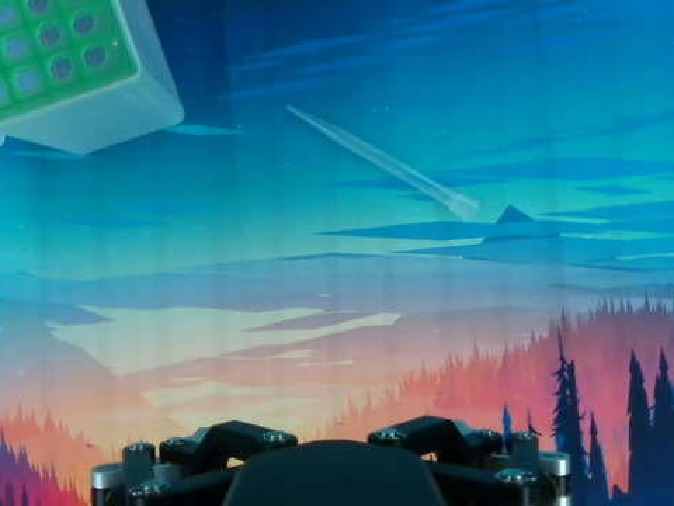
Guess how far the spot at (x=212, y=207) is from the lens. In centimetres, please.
44.6 cm

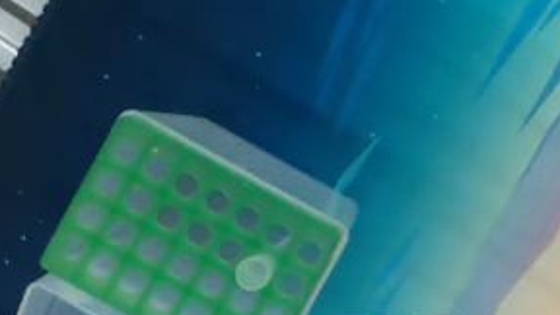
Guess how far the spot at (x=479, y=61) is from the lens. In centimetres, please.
53.9 cm

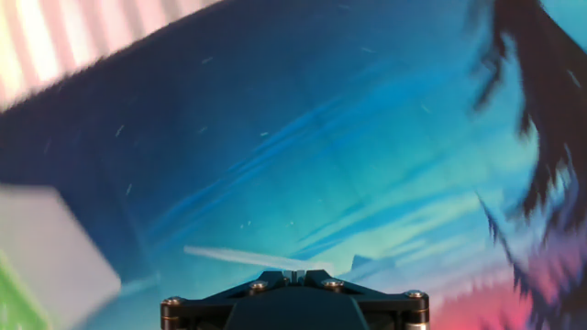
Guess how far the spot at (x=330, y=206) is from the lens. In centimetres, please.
41.4 cm

